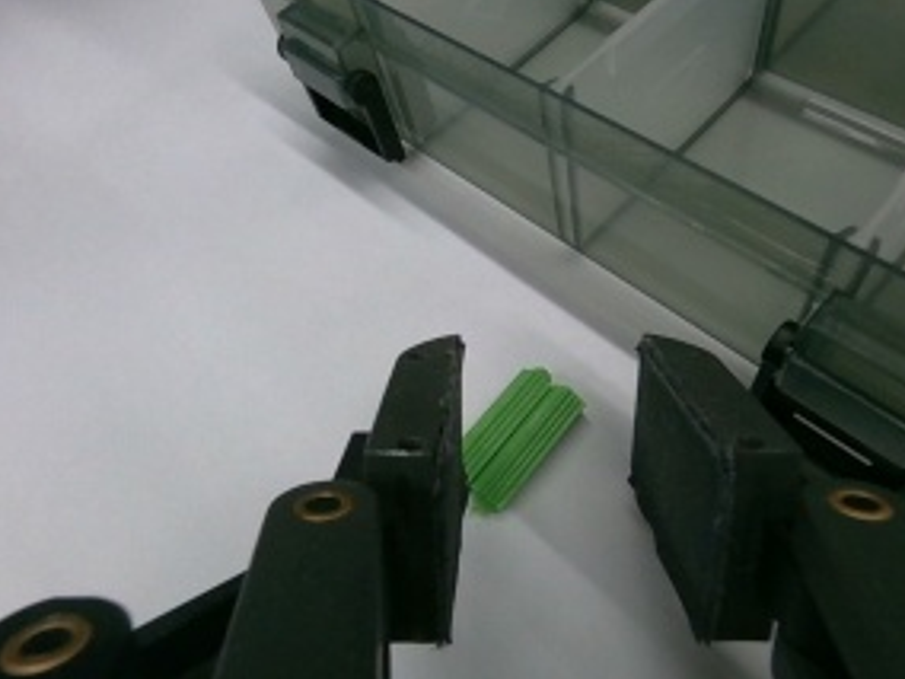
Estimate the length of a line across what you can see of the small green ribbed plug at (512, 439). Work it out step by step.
Actual span ≈ 1.3 cm
Edge pixels: (483, 416), (540, 462)
Span in pixels = √((540 − 483)² + (462 − 416)²) = 73 px
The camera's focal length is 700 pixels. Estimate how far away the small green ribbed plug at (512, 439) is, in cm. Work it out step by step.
Distance from the camera = focal length × actual span ÷ span in pixels = 700 × 1.3 ÷ 73 = 12.5 cm
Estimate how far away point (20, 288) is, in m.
0.161
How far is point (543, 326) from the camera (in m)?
0.132
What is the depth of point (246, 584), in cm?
5.8
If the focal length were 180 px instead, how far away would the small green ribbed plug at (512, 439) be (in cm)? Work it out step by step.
Distance from the camera = focal length × actual span ÷ span in pixels = 180 × 1.3 ÷ 73 = 3.2 cm
